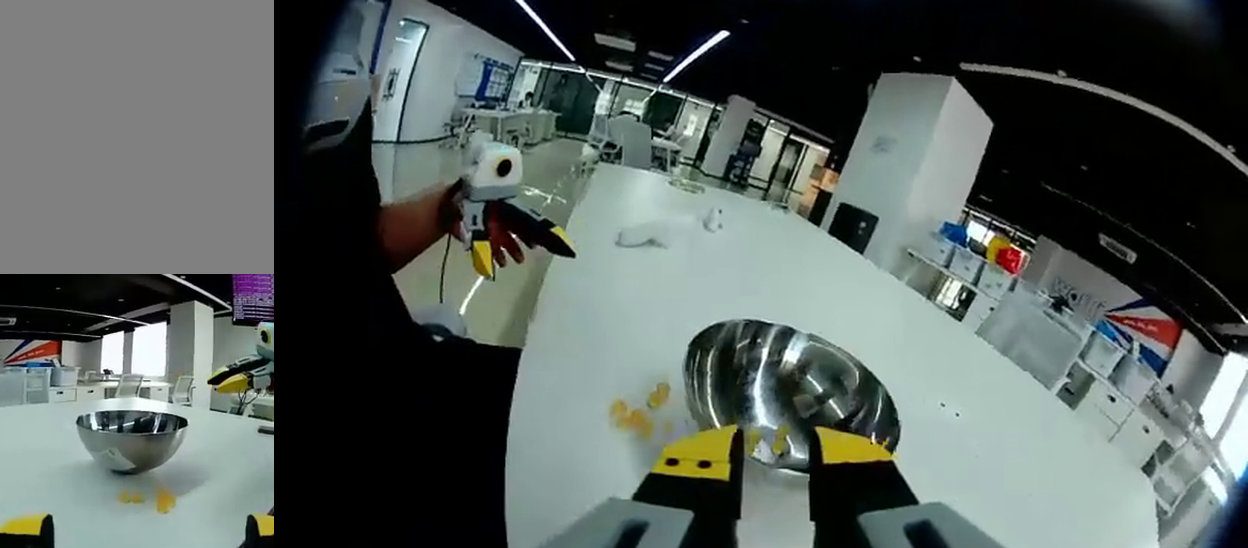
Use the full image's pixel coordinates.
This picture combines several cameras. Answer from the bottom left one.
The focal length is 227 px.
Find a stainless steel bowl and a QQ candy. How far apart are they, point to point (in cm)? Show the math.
Stainless steel bowl: pixel (130, 438), depth ≈ 30.9 cm
QQ candy: pixel (163, 499), depth ≈ 30.0 cm
Offset in the image plane ≈ 9.7 cm
Depth offset = 30.9 - 30.0 = 0.9 cm
Straight-line distance = √(offset in the image plane² + depth offset²) = √(9.7² + 0.9²) = 9.7 cm
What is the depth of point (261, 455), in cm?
48.0
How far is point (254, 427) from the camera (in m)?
0.770
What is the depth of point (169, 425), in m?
0.440
